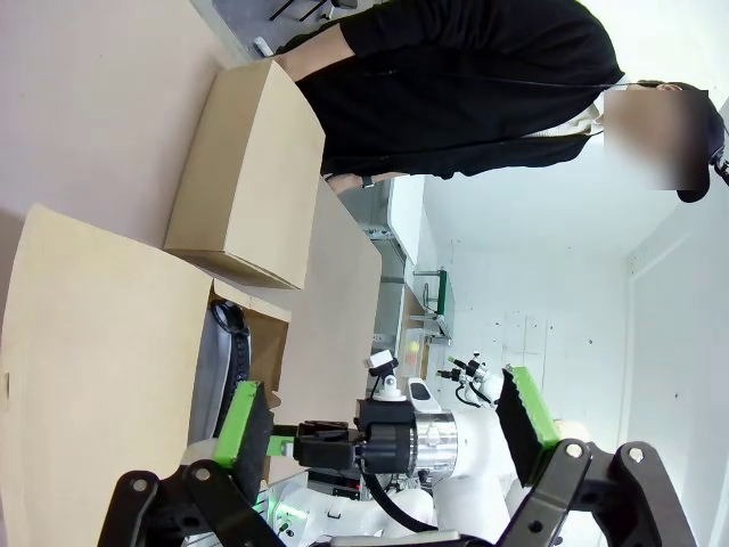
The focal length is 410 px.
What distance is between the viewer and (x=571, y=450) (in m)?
0.092

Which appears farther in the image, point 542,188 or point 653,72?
point 542,188

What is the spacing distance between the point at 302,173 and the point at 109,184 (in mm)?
252

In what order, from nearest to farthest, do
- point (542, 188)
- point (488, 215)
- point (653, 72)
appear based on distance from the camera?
1. point (653, 72)
2. point (542, 188)
3. point (488, 215)

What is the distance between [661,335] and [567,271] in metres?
1.276

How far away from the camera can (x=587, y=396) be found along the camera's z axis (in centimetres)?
342.3

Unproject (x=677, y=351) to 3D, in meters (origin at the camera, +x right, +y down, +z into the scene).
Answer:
(2.304, 0.530, 2.394)

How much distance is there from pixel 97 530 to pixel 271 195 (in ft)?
1.250

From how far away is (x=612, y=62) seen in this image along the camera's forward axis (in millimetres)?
613

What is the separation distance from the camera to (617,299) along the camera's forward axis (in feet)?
11.711

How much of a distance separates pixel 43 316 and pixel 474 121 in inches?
29.59

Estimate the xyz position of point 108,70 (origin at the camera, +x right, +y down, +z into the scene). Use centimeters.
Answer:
(-24.6, -20.1, 30.7)

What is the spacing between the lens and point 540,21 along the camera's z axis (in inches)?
23.10

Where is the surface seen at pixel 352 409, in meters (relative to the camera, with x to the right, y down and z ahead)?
(-0.032, 0.354, 1.089)

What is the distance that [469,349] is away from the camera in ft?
12.926

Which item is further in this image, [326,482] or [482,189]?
[482,189]

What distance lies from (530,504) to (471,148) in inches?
31.84

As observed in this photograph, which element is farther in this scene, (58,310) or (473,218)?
(473,218)

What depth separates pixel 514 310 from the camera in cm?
389.9

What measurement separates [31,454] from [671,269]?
363.0 centimetres

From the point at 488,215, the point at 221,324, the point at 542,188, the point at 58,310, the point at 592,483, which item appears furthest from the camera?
the point at 488,215

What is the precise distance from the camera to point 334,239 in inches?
35.36

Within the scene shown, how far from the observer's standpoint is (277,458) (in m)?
0.698
